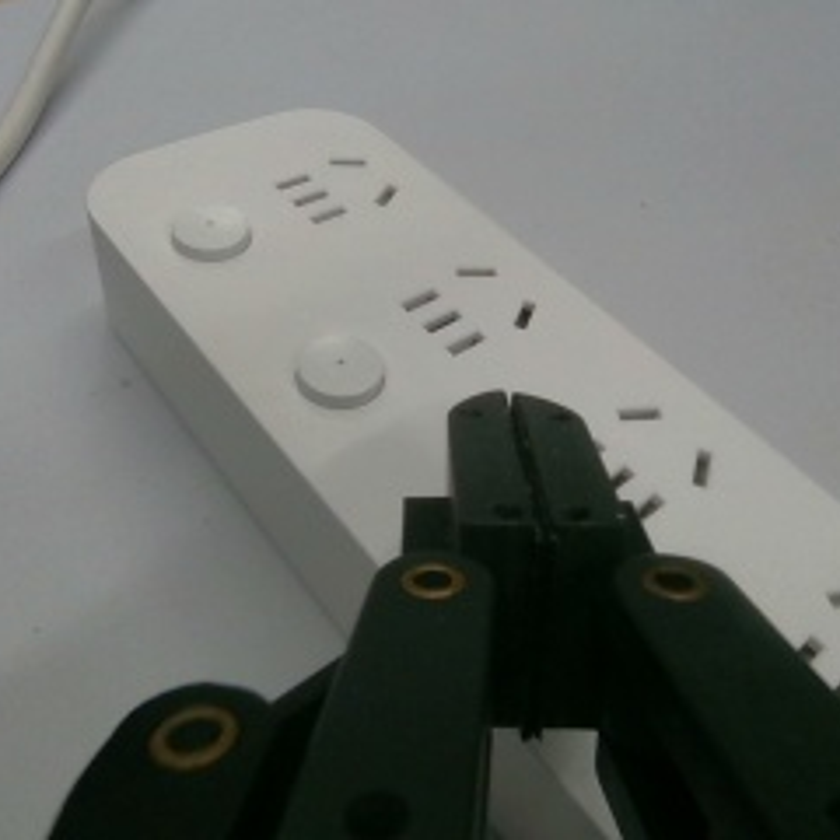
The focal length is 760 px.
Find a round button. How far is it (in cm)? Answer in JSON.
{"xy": [341, 362], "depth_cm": 12.3}
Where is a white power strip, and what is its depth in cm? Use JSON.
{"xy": [330, 302], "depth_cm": 13.4}
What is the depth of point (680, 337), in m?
0.19
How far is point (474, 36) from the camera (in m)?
0.27
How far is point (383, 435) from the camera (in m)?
0.12
